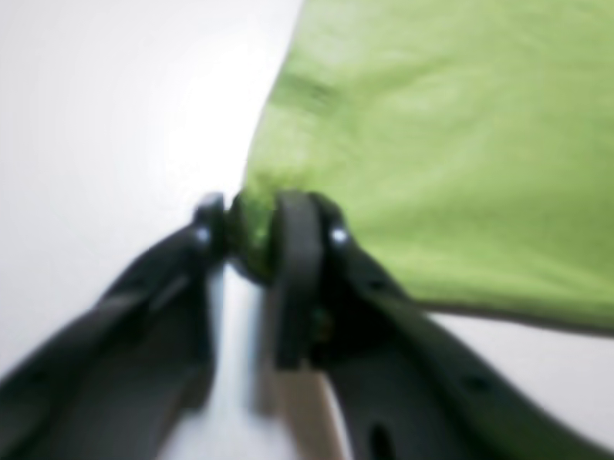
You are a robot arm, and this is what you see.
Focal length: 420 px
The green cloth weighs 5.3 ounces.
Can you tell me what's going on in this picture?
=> Dark, blurry gripper fingers are at the corner of a yellow-green piece of cloth lying on a white surface.
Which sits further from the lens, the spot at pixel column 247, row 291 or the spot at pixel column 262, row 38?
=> The spot at pixel column 262, row 38
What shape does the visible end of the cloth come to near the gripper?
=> A rounded corner
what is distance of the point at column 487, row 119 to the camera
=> 15.0cm
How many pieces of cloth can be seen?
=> One
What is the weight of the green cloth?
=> 5.3 ounces
